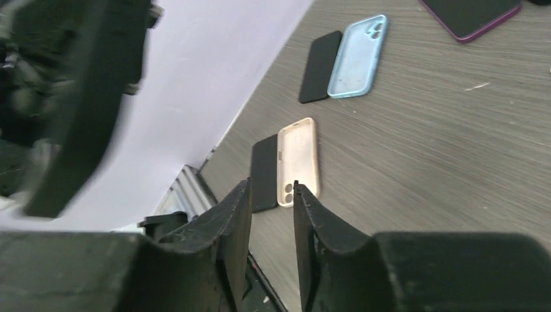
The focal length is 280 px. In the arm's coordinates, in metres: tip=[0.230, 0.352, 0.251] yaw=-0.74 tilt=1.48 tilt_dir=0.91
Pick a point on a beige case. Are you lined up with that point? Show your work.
Beige case: pixel (297, 140)
Going straight down, the gripper lands at: (420, 262)
Error right in the picture ≈ -0.148 m
Error up in the picture ≈ 0.224 m
Picture right, in the arm's axes = (cos(yaw), sin(yaw)) = (cos(-0.74), sin(-0.74)) = (0.738, -0.674)
Picture up, in the arm's axes = (-sin(yaw), cos(yaw)) = (0.674, 0.738)
Move = error right * picture right + error up * picture up = -0.148 * (0.738, -0.674) + 0.224 * (0.674, 0.738) = (0.042, 0.265) m
Target = tip + move = (0.230, 0.352) + (0.042, 0.265) = (0.272, 0.617) m
Distance to move = sqrt(0.042^2 + 0.265^2) = 0.268 m
Lined up (within 0.02 m)? 0.268 >= 0.02, so no
